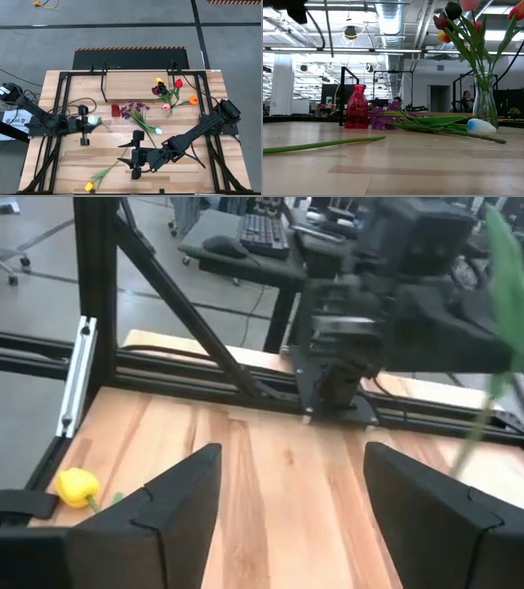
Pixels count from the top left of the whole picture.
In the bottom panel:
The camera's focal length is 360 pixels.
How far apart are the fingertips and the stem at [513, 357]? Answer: 0.149 m
